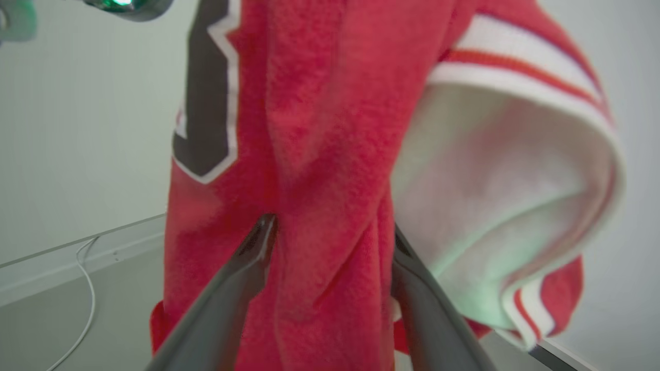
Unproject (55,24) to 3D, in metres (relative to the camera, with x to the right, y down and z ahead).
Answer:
(-0.475, -0.315, 0.398)

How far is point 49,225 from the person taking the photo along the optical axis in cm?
44.4

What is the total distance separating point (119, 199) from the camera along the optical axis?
0.514 meters

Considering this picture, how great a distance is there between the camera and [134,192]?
53.4 cm

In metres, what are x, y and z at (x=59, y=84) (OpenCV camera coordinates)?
(-0.451, -0.203, 0.394)

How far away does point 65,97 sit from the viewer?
405 millimetres

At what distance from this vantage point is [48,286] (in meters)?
0.422

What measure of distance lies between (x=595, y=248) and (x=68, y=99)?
3.279 feet

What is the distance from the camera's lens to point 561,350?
54.8 cm

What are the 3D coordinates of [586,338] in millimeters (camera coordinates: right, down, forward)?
(563, 291, 507)

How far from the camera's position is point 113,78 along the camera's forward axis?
1.457ft

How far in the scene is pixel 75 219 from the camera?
1.538 ft

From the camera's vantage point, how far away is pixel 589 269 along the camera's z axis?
1.549ft
